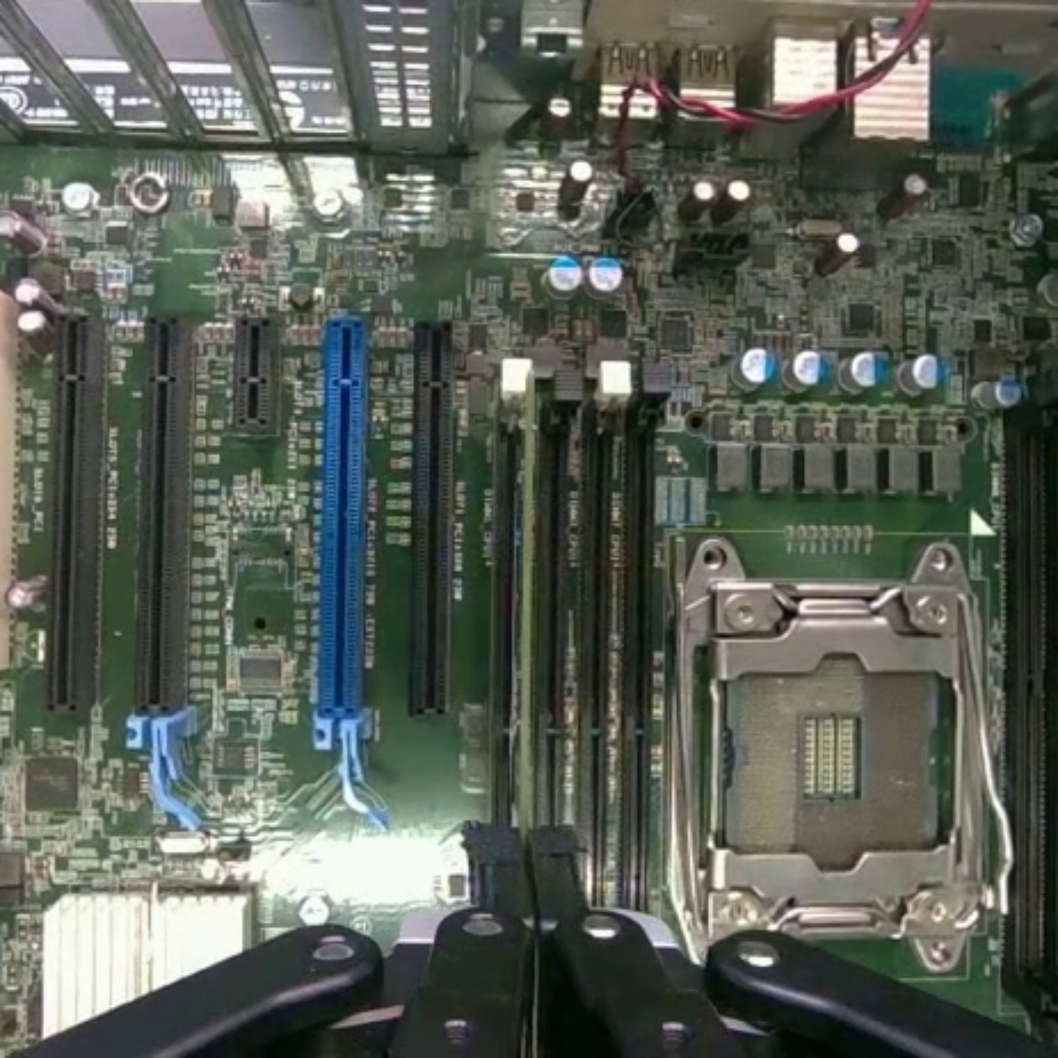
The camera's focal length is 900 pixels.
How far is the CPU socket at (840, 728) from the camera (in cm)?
21.0
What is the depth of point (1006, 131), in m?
0.220
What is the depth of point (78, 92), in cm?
19.0
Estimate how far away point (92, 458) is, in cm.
20.7
